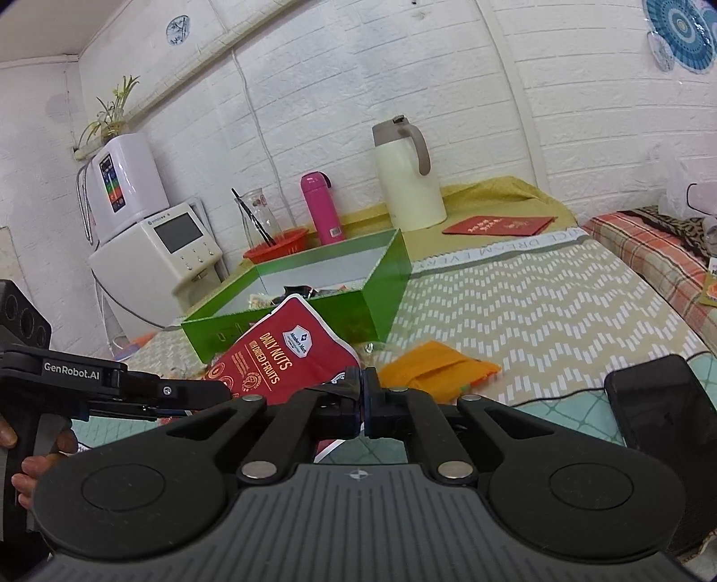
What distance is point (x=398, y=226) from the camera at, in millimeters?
764 millimeters
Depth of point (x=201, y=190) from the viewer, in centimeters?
96.3 centimeters
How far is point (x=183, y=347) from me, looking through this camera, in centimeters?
53.1 centimeters
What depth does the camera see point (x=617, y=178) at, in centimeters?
64.9 centimeters
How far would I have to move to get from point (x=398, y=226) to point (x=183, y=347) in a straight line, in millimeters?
528 millimeters
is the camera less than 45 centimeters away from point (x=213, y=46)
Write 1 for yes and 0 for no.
0
